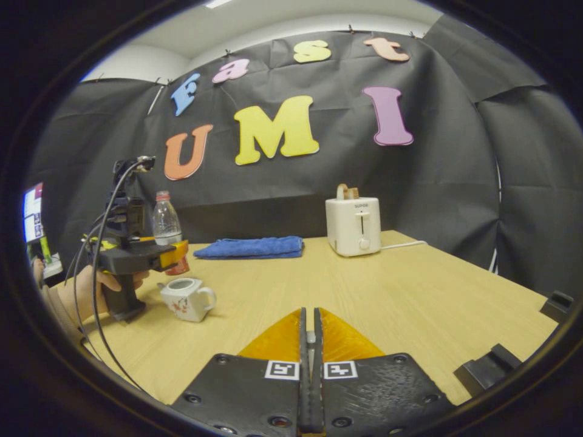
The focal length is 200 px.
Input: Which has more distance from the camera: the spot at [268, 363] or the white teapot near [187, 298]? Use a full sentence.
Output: Comparing how far the white teapot near [187, 298] and the spot at [268, 363] are from the camera, the farther is the white teapot near [187, 298].
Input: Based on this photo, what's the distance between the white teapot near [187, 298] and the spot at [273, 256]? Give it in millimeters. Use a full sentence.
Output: The Euclidean distance from the white teapot near [187, 298] to the spot at [273, 256] measures 352 millimetres.
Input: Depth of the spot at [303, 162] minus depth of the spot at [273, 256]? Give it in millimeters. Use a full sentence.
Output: Compared with the spot at [273, 256], the spot at [303, 162] is farther from the lens by 170 millimetres.
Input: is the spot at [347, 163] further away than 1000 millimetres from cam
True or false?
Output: False
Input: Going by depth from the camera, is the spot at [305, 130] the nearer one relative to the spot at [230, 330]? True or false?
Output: False
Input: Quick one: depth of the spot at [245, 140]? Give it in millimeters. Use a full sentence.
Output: Relative to the camera, the spot at [245, 140] sits at a depth of 788 millimetres.
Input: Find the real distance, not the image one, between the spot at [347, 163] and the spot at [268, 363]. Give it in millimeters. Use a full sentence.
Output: The real-world distance between the spot at [347, 163] and the spot at [268, 363] is approximately 708 millimetres.
